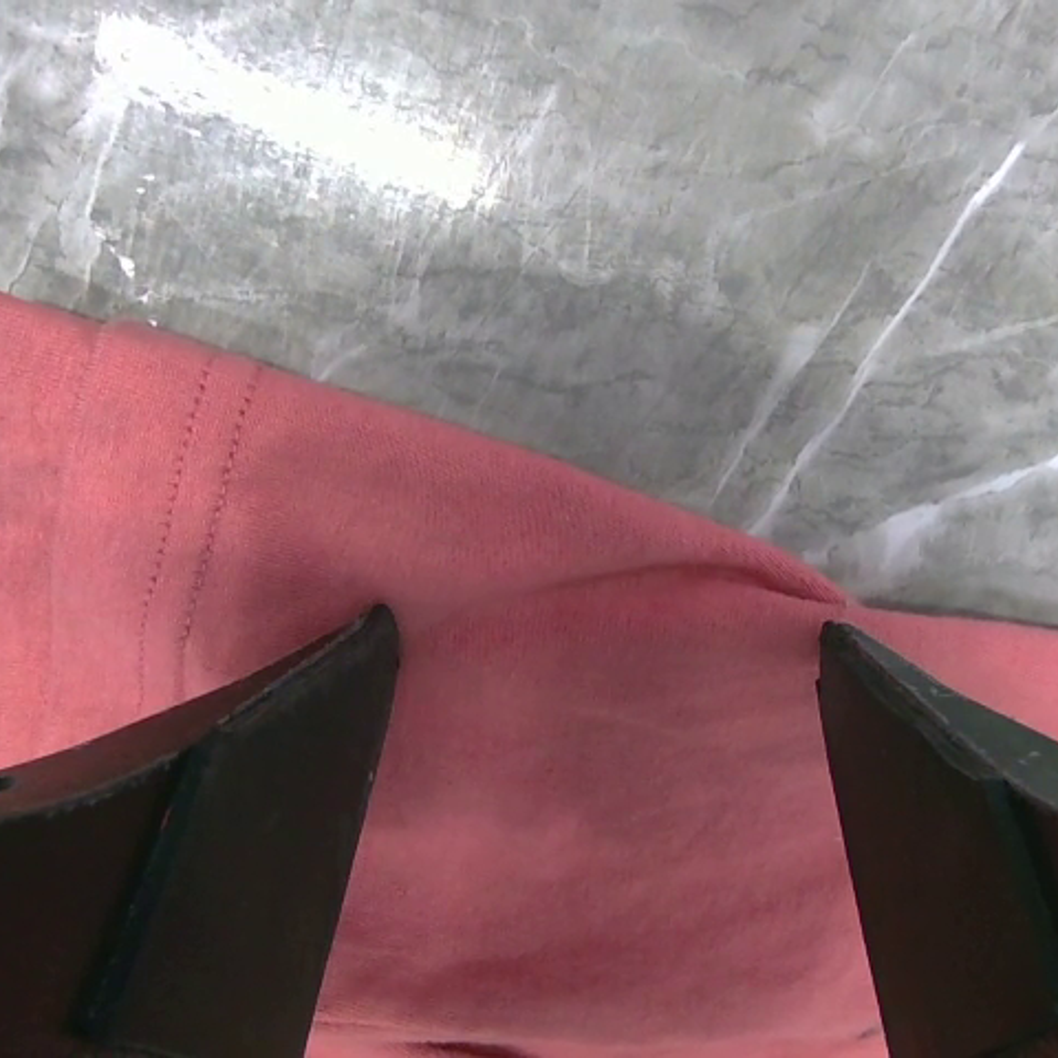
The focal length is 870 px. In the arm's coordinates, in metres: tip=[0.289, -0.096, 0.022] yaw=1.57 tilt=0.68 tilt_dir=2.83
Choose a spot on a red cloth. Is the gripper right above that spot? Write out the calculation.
Red cloth: at (605, 871)
Spot straight below the gripper: (596, 623)
Gap right in the picture ≈ 0.002 m
Gap up in the picture ≈ -0.054 m
Picture right, in the arm's axes = (cos(yaw), sin(yaw)) = (cos(1.57), sin(1.57)) = (0.001, 1.000)
Picture up, in the arm's axes = (-sin(yaw), cos(yaw)) = (-1.000, 0.001)
Move = gap right × picture right + gap up × picture up = 0.002 × (0.001, 1.000) + (-0.054) × (-1.000, 0.001) = (0.054, 0.002) m
New position = tip + move = (0.289, -0.096) + (0.054, 0.002) = (0.343, -0.094) m
Length of the move = √(0.054² + 0.002²) = 0.054 m
Lined up (within 0.02 m)? 0.054 ≥ 0.02, so no
